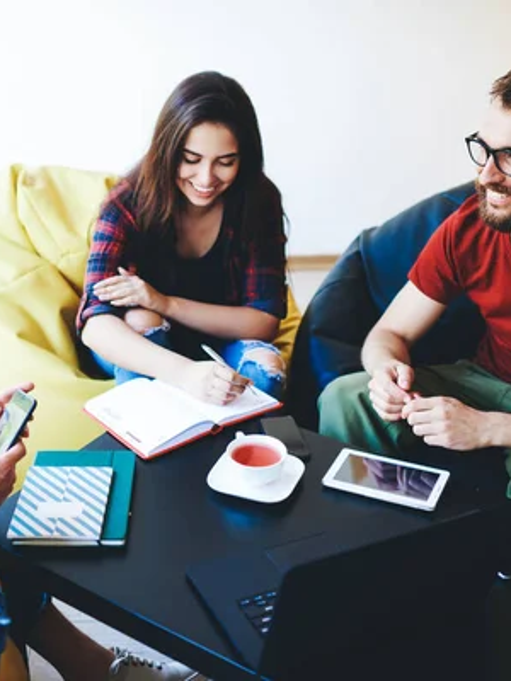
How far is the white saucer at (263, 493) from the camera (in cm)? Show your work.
Opposite edges: (206, 477), (301, 479)
Actual span ≈ 15.9 cm
Apparent span = √((301 - 206)² + (479 - 477)²) = 95 px
Focal length ≈ 910 px
Depth = focal length · actual span / apparent span = 910 · 15.9 / 95 = 152.3 cm
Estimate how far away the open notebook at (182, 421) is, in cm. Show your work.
Opposite edges: (85, 410), (280, 403)
Actual span ≈ 37.0 cm
Apparent span = √((280 - 85)² + (410 - 403)²) = 195 px
Depth = focal length · actual span / apparent span = 910 · 37.0 / 195 = 172.7 cm
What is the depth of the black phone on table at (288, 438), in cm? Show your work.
Opposite edges: (261, 418), (310, 456)
Actual span ≈ 11.3 cm
Apparent span = √((310 - 261)² + (456 - 418)²) = 62 px
Depth = focal length · actual span / apparent span = 910 · 11.3 / 62 = 165.9 cm
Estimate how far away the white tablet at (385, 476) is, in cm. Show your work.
Opposite edges: (329, 467), (443, 492)
Actual span ≈ 19.7 cm
Apparent span = √((443 - 329)² + (492 - 467)²) = 117 px
Depth = focal length · actual span / apparent span = 910 · 19.7 / 117 = 153.2 cm
